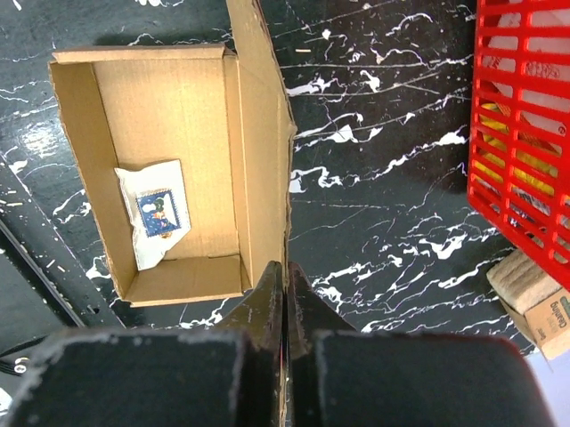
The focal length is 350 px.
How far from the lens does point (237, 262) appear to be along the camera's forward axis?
0.310 metres

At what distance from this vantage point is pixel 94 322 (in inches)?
13.74

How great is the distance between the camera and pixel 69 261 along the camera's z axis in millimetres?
307

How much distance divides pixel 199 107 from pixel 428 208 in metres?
0.244

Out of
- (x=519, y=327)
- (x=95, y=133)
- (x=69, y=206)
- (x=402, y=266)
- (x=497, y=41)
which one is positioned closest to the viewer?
(x=519, y=327)

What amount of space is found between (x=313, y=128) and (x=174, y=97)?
0.371 ft

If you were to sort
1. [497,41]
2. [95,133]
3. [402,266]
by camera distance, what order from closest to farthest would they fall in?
[95,133] < [497,41] < [402,266]

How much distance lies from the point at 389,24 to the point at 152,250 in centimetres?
26.6

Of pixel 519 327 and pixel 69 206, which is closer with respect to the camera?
pixel 519 327

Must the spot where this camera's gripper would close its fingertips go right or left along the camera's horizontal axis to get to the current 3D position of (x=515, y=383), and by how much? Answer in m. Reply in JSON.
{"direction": "right", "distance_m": 0.022}

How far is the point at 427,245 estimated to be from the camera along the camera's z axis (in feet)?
1.245

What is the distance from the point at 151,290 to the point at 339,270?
0.611 feet

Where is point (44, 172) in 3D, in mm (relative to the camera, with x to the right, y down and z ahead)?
(-186, -34, 263)

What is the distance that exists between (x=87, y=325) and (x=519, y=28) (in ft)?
1.453

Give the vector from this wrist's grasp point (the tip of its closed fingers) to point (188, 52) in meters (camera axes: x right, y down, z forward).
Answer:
(-0.056, -0.114, 0.049)

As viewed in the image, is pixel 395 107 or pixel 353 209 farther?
pixel 353 209

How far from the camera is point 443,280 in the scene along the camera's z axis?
410 millimetres

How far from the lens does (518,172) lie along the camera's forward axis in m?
0.269

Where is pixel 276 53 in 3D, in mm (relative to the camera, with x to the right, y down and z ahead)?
(-9, -124, 262)

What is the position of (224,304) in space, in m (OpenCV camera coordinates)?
(-0.016, 0.022, 0.090)

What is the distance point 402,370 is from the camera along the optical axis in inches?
1.22

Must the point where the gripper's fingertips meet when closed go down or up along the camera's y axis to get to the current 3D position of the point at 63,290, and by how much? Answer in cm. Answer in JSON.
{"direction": "down", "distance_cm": 5.0}

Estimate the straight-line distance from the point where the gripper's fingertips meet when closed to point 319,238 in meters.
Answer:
0.198

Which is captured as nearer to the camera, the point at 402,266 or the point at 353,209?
the point at 353,209

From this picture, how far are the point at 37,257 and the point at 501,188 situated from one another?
0.401 meters

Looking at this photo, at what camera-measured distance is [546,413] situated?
0.096 ft

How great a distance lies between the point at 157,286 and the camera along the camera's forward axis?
28.6 cm
